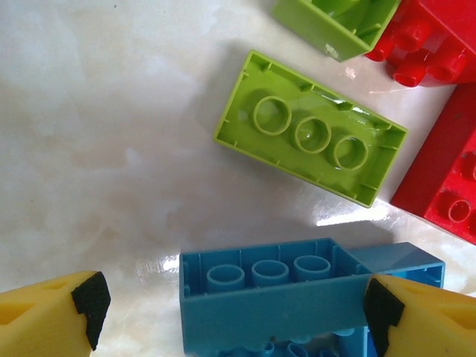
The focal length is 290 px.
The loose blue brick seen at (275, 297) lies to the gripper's right.
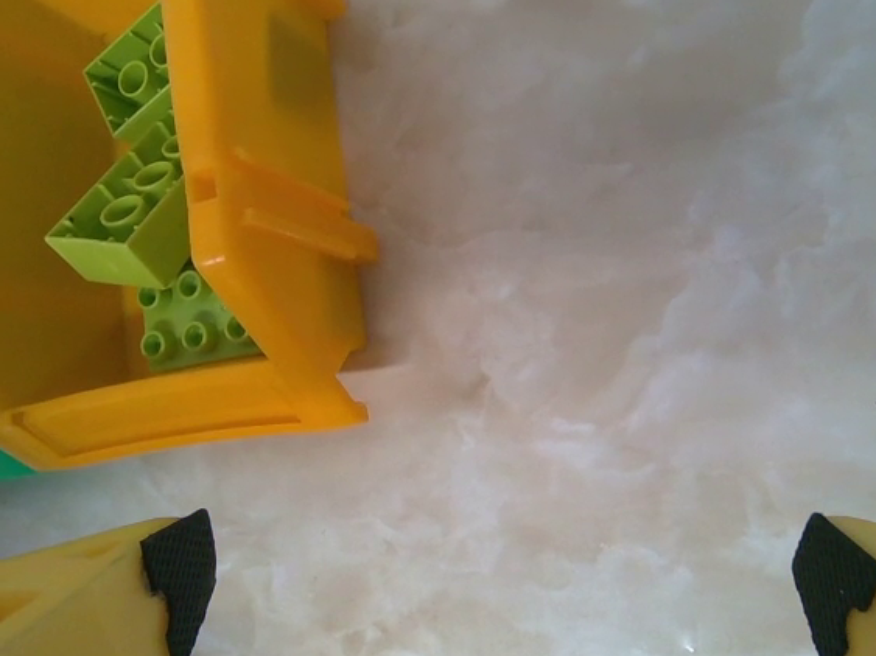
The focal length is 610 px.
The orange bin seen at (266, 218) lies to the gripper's left.
